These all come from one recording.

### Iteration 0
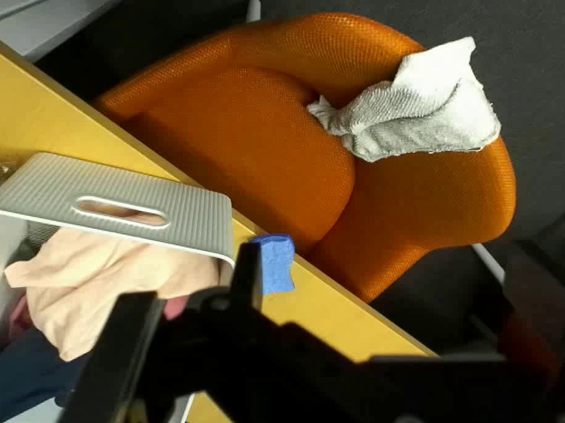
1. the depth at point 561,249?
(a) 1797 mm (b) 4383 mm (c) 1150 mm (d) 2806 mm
a

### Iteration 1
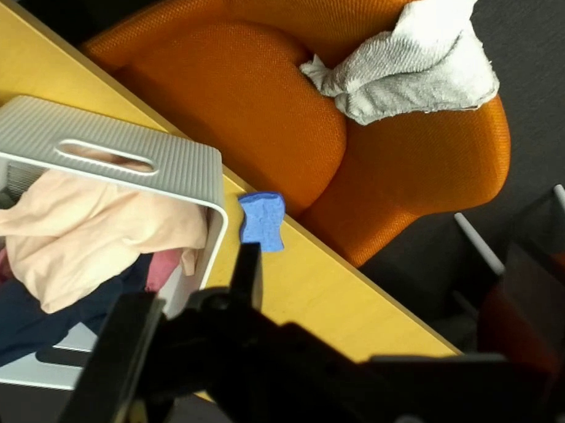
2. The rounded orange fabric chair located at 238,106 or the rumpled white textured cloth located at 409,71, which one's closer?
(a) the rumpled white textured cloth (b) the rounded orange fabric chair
a
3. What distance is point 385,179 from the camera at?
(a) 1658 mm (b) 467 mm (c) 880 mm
c
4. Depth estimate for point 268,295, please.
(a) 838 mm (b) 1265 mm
a

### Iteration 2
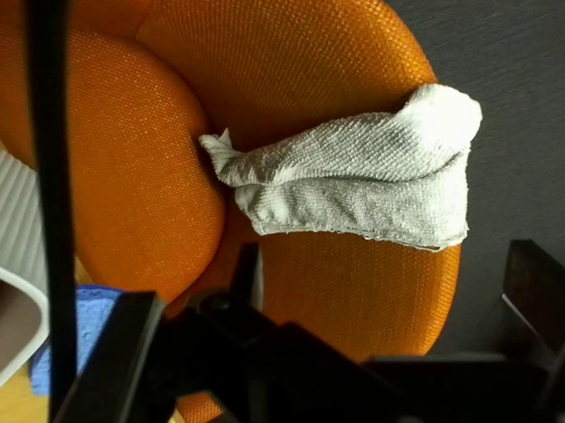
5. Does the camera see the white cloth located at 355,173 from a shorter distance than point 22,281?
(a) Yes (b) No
b
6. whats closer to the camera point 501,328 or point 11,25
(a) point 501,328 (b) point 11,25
b
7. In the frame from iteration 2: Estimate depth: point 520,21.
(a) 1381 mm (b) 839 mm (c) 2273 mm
a
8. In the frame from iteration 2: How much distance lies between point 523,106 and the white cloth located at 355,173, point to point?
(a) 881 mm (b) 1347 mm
b
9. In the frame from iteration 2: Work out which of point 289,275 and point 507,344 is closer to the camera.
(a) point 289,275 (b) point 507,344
a
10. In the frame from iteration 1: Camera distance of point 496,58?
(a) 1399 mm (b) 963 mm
a
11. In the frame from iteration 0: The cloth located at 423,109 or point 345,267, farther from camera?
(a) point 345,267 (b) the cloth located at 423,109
a
